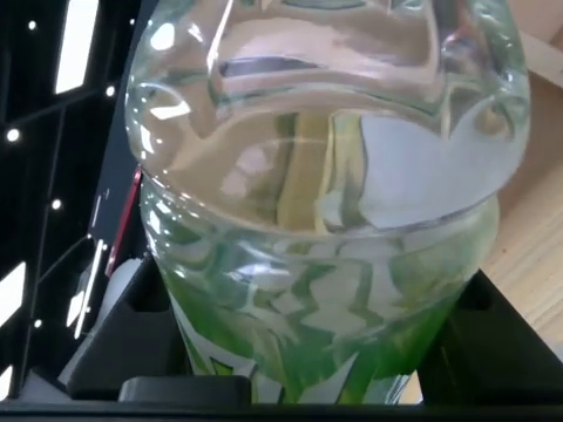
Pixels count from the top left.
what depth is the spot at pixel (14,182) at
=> That's 9.8 ft.
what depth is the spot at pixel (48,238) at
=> That's 12.0 ft.
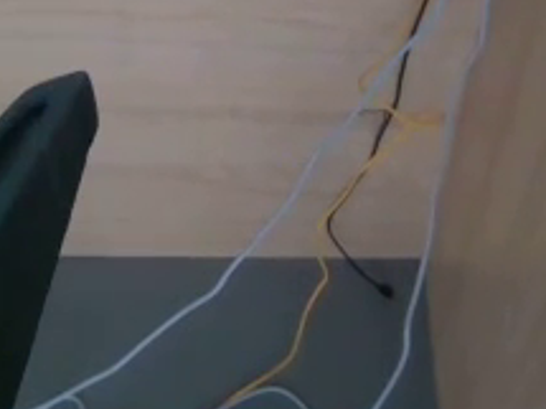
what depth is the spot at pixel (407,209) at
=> That's 4.0 ft.
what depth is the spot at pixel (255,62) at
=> That's 3.3 ft.
